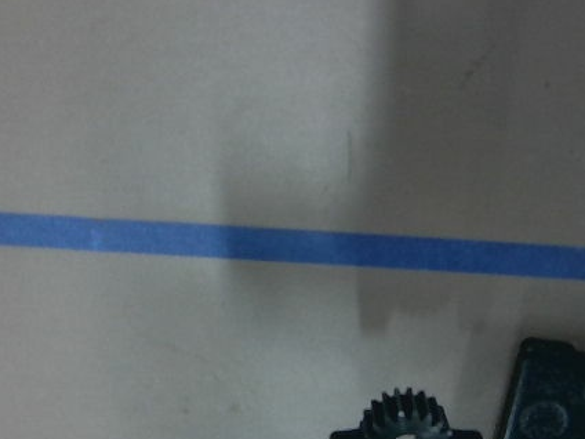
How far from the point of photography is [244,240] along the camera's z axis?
0.597 ft

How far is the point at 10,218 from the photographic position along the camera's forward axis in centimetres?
18.8

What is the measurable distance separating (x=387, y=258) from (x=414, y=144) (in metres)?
0.03

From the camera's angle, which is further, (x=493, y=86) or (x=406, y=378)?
(x=406, y=378)

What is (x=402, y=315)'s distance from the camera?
18.3 cm

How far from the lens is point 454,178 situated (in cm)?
17.0

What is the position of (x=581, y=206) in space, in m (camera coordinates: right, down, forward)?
(0.078, -0.004, 0.168)

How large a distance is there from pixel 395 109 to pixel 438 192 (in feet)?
0.08

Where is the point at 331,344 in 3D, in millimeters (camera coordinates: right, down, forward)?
(12, 37, 188)

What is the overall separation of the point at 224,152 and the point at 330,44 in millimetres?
40

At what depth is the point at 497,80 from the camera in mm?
161

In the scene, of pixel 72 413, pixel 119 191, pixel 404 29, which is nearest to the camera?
pixel 404 29

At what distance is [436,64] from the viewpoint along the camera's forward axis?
162mm

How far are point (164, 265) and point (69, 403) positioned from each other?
58 mm

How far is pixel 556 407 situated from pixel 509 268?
0.139ft

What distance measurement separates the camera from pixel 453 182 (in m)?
0.17

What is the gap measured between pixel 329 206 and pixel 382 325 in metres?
0.04

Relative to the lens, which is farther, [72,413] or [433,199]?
[72,413]

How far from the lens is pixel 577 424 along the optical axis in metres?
0.17

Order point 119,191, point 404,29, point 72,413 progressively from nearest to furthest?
point 404,29 → point 119,191 → point 72,413

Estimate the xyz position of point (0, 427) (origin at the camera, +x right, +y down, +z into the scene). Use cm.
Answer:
(-9.2, 6.6, 21.0)

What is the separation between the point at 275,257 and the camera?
0.18m
